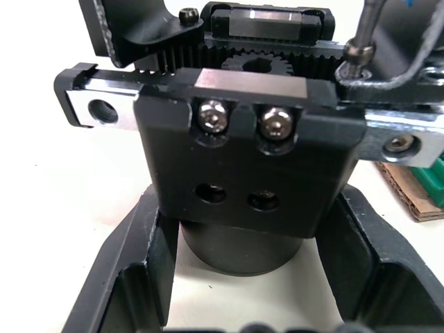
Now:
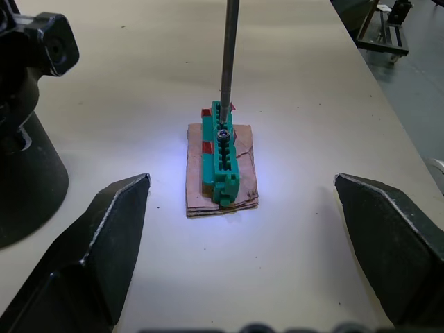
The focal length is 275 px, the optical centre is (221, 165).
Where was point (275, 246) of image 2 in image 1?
out of view
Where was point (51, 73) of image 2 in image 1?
moved
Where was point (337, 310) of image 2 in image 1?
out of view
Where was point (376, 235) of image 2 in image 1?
on the gripper
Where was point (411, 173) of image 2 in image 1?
out of view
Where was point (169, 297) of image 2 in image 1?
out of view
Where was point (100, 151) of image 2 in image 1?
hidden
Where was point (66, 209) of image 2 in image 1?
hidden
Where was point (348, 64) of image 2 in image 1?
out of view
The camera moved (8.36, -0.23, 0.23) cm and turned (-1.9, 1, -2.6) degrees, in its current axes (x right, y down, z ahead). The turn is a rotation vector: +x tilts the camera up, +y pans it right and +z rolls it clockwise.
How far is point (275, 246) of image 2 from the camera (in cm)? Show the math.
Same point in image 1: out of view, so can't triangulate
Depth ≈ 9.4 cm
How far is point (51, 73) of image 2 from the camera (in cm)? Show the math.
Same point in image 1: it moved, so can't triangulate
Depth ≈ 6.7 cm
